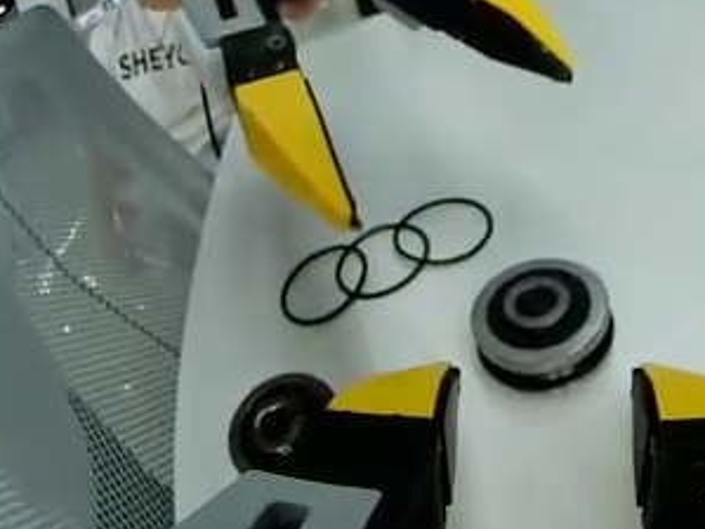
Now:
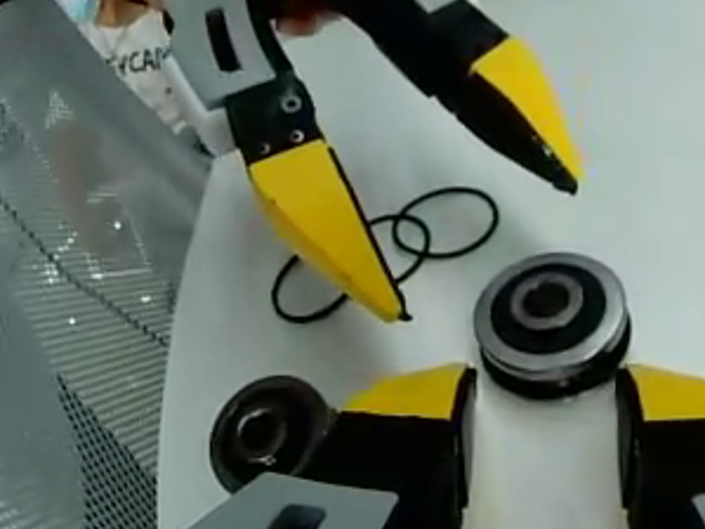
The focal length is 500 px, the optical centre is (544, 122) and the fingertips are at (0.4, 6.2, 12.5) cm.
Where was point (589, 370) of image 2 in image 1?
[575, 364]
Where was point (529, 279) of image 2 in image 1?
[521, 282]
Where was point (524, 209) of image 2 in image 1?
[517, 215]
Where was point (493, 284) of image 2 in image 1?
[489, 286]
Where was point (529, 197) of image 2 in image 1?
[523, 203]
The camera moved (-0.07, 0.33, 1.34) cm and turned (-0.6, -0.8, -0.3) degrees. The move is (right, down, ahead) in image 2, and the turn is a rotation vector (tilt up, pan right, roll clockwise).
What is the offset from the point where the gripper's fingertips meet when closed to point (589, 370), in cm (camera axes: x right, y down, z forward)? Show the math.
In image 1: (575, 364)
Lens distortion: noticeable, but triangulation still works here
With the camera's turn undone = (575, 364) rotated by (0.6, 0.8, 0.3) degrees = (581, 358)
Disparity in y = 358 - 370 = -12 px
Pixels from centre = 358 - 122 = 236 px
Depth = (focal length × move down - pixels from centre × move ahead) / disparity = (500 × 0.33 - 236 × 1.34) / (-12) = (165 - 316.24) / (-12) = -151.24 / (-12) = 12.6 cm
Right of the camera ≈ 1.2 cm
Down from the camera ≈ 6.8 cm
Offset = (right, down, depth) - fingertips = (1.2, 6.8, 12.6) - (0.4, 6.2, 12.5) = (0.8, 0.6, 0.1) cm
Would the fingertips close on that exact spot? yes
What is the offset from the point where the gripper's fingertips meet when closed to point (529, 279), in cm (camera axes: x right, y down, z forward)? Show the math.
In image 1: (521, 282)
Lens distortion: small
With the camera's turn undone = (521, 282) rotated by (0.6, 0.8, 0.3) degrees = (527, 276)
Disparity in y = 276 - 279 = -3 px, too small to triangulate
Depth ≈ 13.5 cm
Right of the camera ≈ -0.4 cm
Down from the camera ≈ 4.4 cm
Offset = (right, down, depth) - fingertips = (-0.4, 4.4, 13.5) - (0.4, 6.2, 12.5) = (-0.8, -1.8, 1.0) cm
Would the fingertips close on that exact spot? maybe
